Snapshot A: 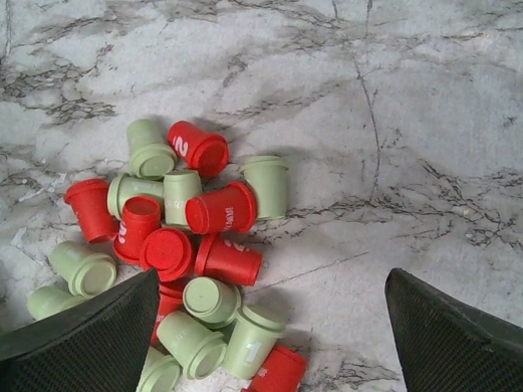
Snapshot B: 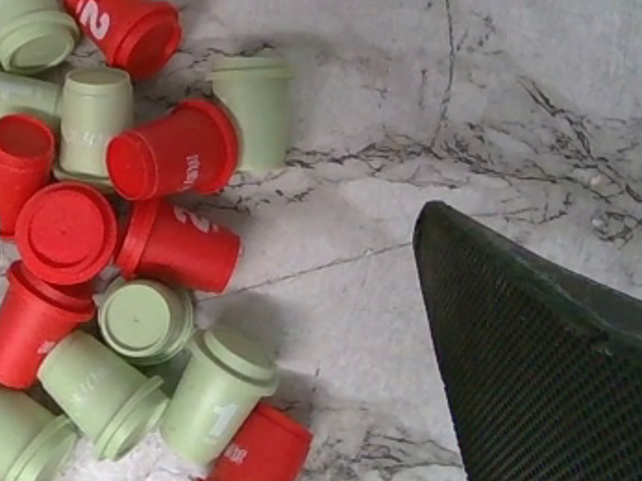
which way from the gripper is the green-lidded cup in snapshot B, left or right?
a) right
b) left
b
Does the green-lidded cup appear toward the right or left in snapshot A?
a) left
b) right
a
